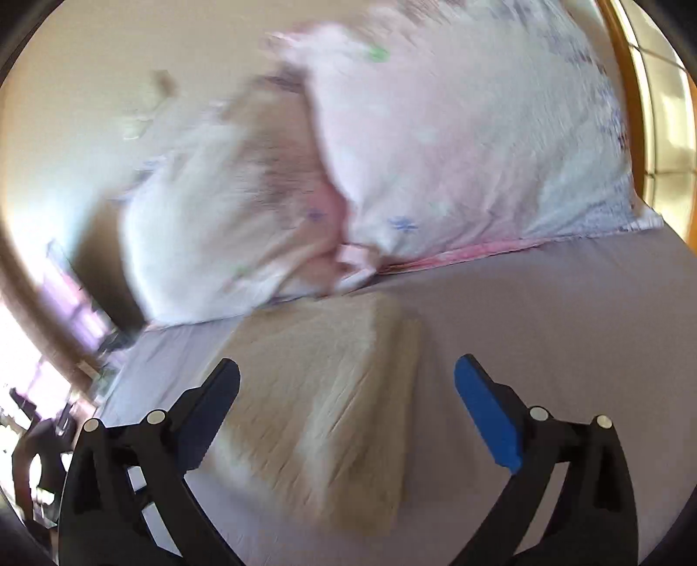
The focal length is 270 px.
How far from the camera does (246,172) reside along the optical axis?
0.309m

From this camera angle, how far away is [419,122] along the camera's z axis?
0.220m

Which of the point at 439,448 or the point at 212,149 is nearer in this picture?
the point at 439,448

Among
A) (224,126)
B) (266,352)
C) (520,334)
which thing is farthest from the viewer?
(224,126)

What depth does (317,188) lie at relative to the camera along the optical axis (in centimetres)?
32.8

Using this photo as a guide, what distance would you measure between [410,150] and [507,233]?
0.138 meters

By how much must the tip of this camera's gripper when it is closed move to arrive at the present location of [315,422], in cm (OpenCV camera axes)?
(-2.1, 4.9, 2.3)

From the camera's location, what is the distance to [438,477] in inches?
5.32

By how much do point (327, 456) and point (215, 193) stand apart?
1.117 ft

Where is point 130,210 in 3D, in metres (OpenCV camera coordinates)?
(-0.443, -0.154, 0.398)

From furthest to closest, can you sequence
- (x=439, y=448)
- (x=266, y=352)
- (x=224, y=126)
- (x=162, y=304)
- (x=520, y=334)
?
(x=162, y=304) → (x=224, y=126) → (x=266, y=352) → (x=520, y=334) → (x=439, y=448)

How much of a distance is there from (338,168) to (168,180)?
0.276 meters

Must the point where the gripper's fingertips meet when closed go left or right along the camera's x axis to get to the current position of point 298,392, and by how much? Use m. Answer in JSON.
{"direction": "left", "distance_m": 0.036}

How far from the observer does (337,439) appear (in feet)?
0.444

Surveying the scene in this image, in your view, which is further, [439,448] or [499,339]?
[499,339]

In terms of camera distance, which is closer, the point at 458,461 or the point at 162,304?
the point at 458,461

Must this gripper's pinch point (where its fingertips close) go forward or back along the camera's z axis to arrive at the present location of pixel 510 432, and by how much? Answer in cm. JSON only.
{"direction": "back", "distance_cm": 7.0}

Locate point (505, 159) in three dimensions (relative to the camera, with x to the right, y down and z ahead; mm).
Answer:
(154, -123, 207)

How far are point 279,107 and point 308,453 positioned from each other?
0.366m

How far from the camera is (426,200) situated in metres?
0.256

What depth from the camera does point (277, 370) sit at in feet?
0.682

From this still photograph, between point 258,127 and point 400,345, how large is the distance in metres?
0.305

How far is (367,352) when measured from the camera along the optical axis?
187mm

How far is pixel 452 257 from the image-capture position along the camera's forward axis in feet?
0.941

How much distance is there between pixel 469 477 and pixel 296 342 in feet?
0.584

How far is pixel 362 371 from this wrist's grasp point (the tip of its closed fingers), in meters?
0.050

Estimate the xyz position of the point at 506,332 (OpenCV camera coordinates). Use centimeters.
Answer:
(13.4, 4.0, 19.6)
